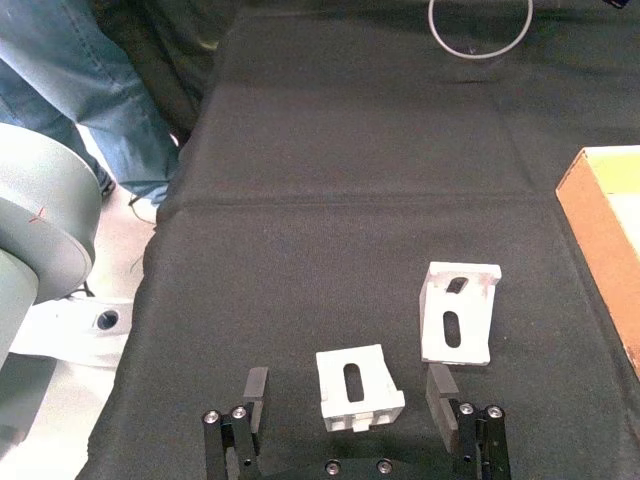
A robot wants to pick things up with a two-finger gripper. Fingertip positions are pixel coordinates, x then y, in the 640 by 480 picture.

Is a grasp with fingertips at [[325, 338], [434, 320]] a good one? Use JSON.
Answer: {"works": false, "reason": "misses"}

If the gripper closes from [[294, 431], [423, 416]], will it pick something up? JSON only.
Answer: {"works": true}

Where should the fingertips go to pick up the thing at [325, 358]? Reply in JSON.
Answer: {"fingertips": [[297, 391], [409, 378]]}

